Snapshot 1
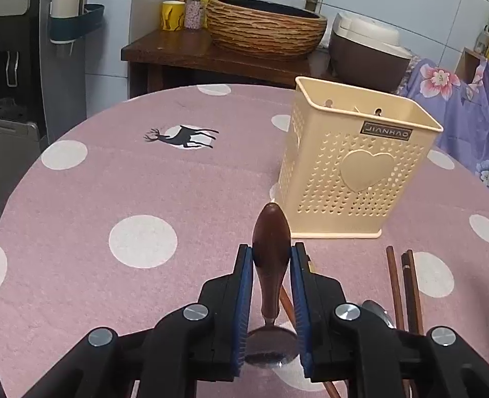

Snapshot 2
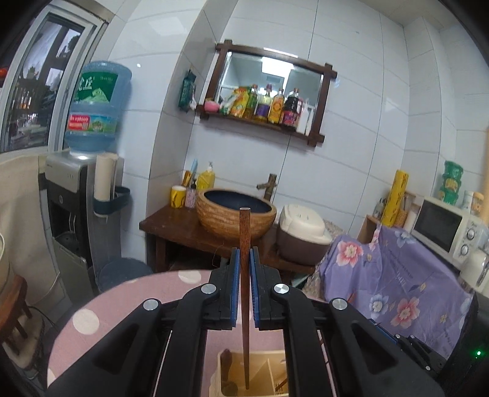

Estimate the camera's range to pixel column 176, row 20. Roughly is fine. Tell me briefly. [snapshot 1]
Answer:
Approximately 38 inches.
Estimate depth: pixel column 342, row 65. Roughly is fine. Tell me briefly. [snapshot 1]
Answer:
Depth: 30 inches.
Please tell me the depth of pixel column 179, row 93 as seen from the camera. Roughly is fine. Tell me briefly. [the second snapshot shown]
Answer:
29 inches or so.
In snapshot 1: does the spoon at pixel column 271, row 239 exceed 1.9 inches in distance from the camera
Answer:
Yes.
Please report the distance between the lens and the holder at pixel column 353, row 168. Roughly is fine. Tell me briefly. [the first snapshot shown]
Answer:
It's about 11 inches away.
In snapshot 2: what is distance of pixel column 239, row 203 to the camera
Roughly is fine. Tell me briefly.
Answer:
40 inches from the camera.
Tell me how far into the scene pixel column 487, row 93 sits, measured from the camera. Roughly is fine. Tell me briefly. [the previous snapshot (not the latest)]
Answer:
About 35 inches.
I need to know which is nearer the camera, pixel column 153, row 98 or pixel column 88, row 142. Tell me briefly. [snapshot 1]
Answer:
Pretty sure it's pixel column 88, row 142.
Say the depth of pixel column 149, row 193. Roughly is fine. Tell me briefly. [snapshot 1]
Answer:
Its depth is about 14 inches.
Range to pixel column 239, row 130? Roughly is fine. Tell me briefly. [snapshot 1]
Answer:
About 20 inches.
